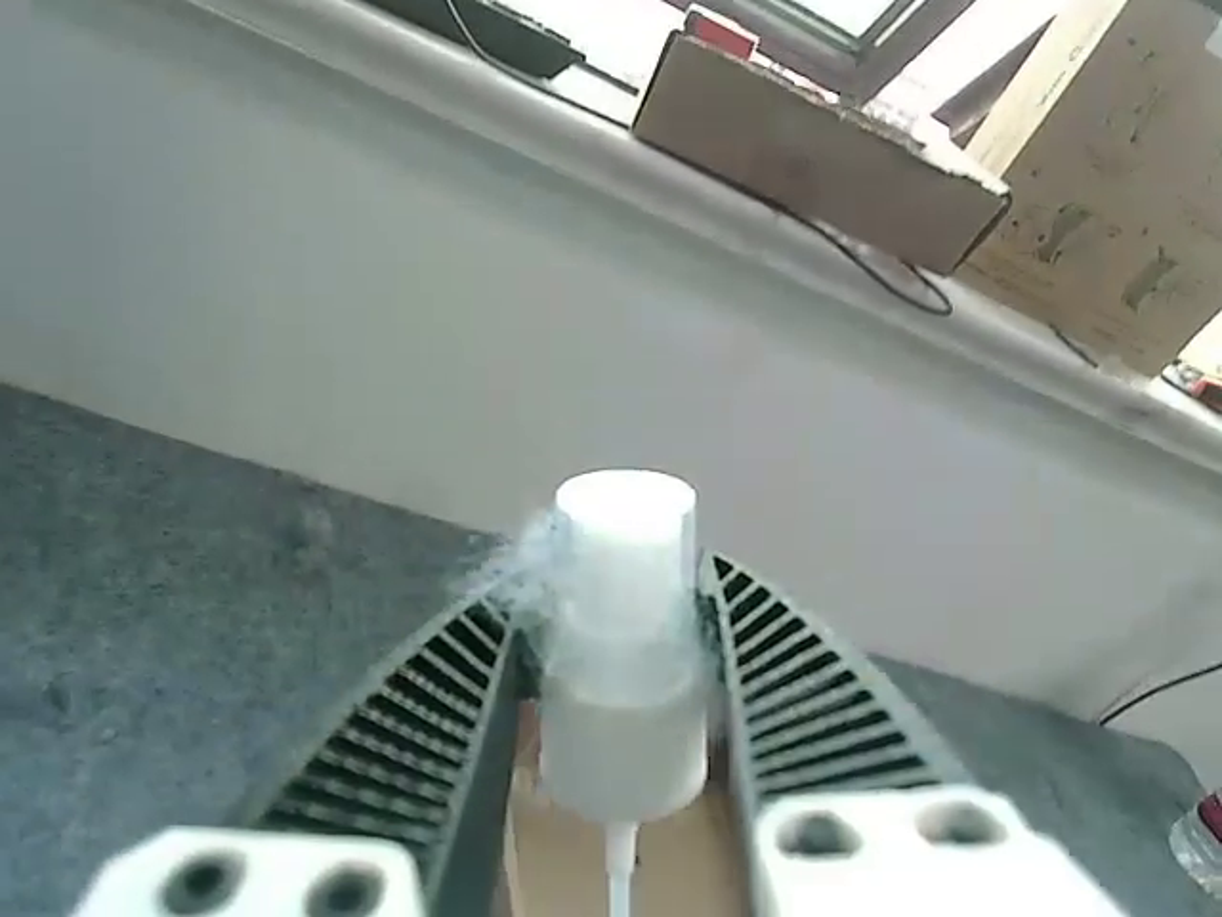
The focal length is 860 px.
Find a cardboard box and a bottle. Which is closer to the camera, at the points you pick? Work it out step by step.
Cardboard box: at (913, 199), depth ≈ 40.7 cm
Bottle: at (1198, 830), depth ≈ 59.5 cm
Compare the depths: 40.7 < 59.5
Answer: cardboard box
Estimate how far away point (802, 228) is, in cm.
42.2
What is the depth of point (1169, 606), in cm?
64.5
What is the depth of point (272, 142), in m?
0.416
